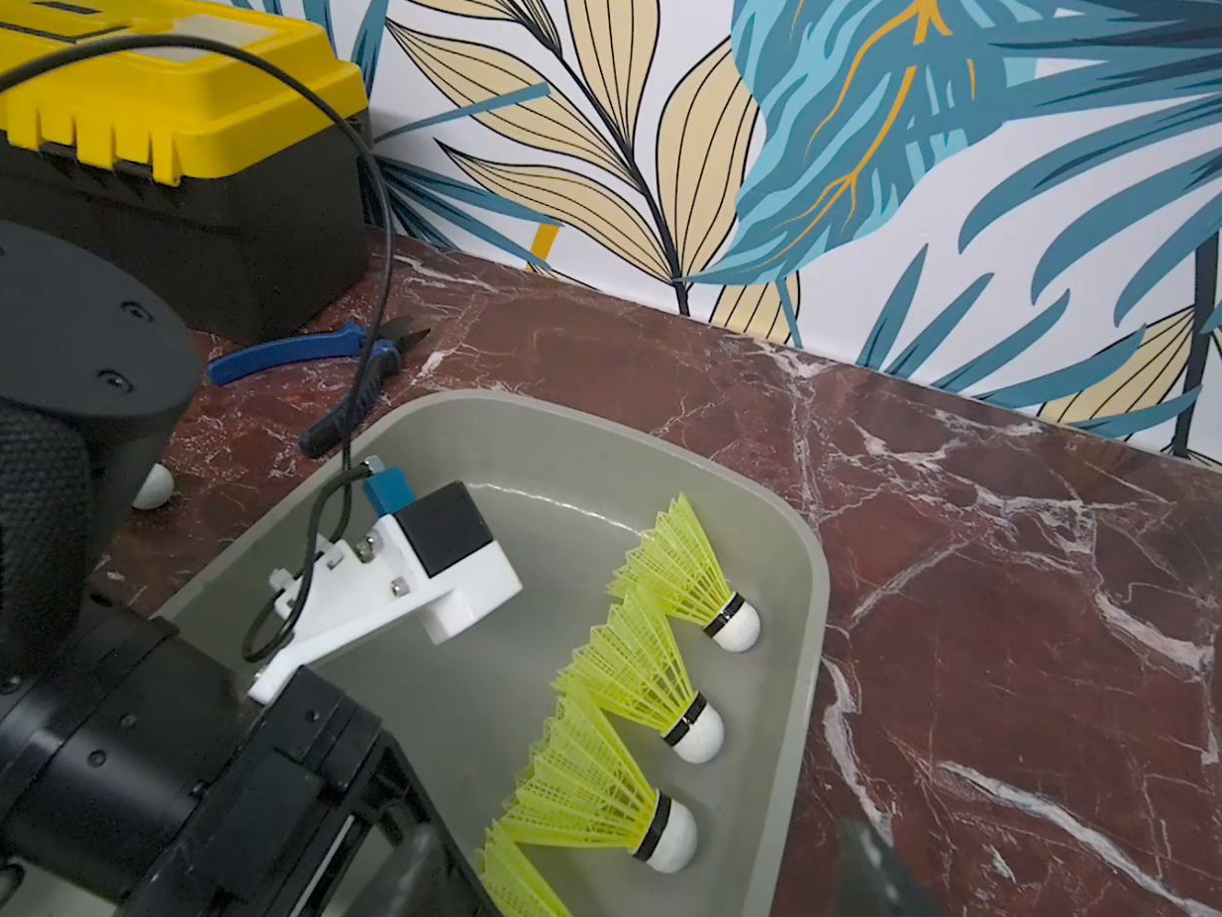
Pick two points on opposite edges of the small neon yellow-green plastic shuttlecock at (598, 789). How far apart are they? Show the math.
Real span ≈ 7.6 cm
Edges: (529, 757), (697, 835)
Span in pixels = √((697 - 529)² + (835 - 757)²) = 185 px
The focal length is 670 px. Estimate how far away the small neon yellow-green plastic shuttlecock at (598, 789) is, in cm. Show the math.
Distance = focal length × real span / span in pixels = 670 × 7.6 / 185 = 27.5 cm
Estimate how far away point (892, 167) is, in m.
0.518
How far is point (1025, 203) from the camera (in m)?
0.502
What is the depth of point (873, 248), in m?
0.555
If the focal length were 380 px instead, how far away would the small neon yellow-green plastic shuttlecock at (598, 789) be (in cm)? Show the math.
Distance = focal length × real span / span in pixels = 380 × 7.6 / 185 = 15.6 cm
